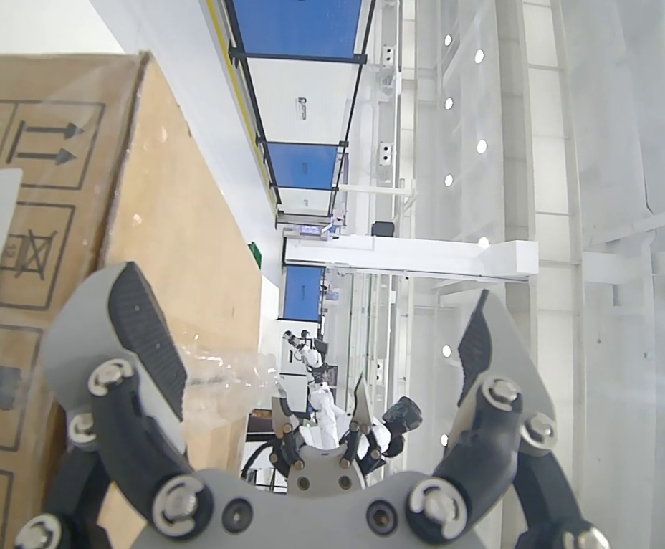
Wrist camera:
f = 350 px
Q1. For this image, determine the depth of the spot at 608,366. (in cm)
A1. 417.0cm

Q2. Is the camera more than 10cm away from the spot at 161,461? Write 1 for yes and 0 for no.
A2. 0

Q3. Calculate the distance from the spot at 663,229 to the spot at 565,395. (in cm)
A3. 234.9cm

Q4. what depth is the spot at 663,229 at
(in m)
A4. 3.575m

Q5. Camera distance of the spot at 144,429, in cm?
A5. 7.1cm

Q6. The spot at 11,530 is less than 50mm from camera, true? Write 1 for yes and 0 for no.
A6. 0

